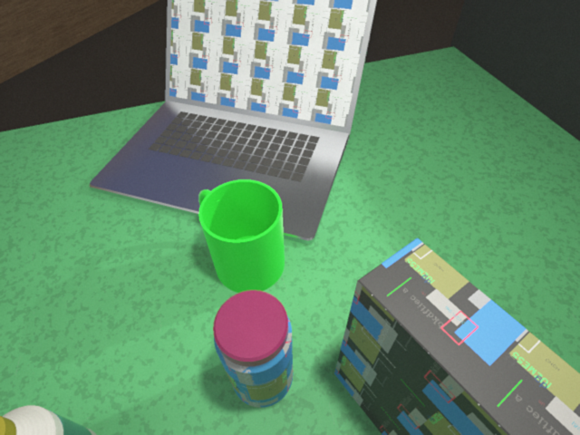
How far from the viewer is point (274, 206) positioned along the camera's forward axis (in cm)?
42.7

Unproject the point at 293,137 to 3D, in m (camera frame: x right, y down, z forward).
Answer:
(0.005, -0.135, 0.622)

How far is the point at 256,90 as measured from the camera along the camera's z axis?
647 mm

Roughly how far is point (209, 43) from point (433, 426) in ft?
2.105

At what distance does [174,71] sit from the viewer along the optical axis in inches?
26.66

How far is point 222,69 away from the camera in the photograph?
0.652 m

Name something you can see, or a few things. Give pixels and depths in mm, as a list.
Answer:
- jar (255,346): 273 mm
- mug (240,221): 474 mm
- laptop (250,106): 659 mm

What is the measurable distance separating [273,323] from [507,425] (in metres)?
0.159

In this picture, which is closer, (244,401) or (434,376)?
(434,376)

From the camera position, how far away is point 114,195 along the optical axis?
0.553m

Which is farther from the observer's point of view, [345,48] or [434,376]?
[345,48]

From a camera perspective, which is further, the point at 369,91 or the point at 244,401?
the point at 369,91

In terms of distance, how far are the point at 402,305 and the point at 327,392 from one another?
197 mm

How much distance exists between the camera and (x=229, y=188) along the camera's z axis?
1.396 ft

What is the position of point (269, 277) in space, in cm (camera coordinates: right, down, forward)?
(-2.4, 7.2, 43.7)

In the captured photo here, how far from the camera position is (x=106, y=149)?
62.8cm

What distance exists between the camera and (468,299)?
22.8 cm

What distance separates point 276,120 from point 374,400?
47.9 cm
